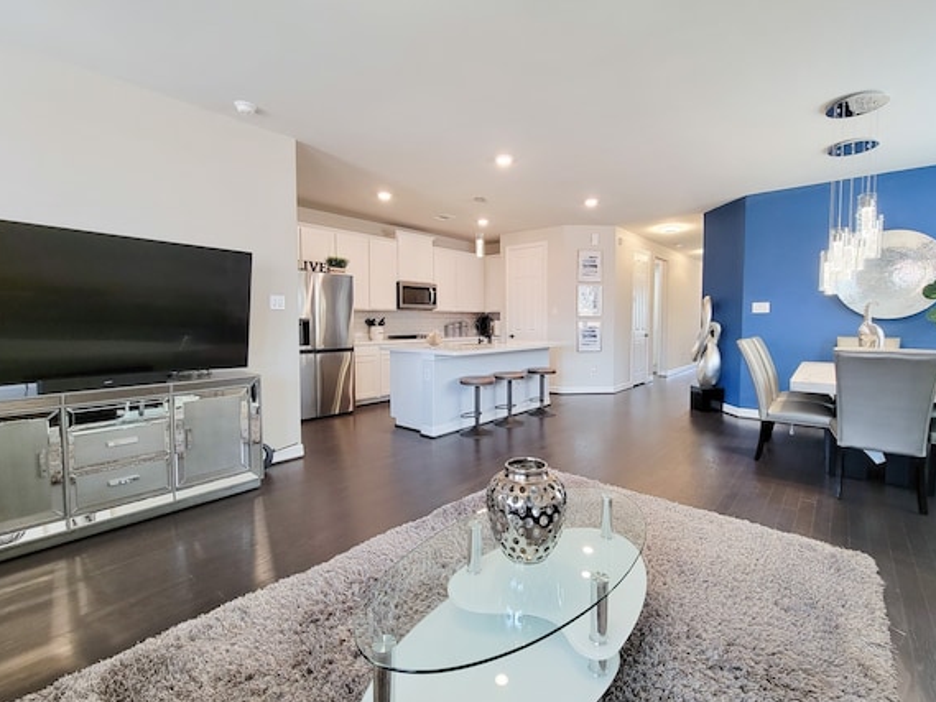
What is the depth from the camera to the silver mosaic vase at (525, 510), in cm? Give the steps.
Edge pixels: (525, 456), (525, 564)
Real size across the view ≈ 35.3 cm
Size in pixels = 564 − 456 = 108 px
Focal length ≈ 420 px
Depth = focal length × real size / size in pixels = 420 × 35.3 / 108 = 137.3 cm
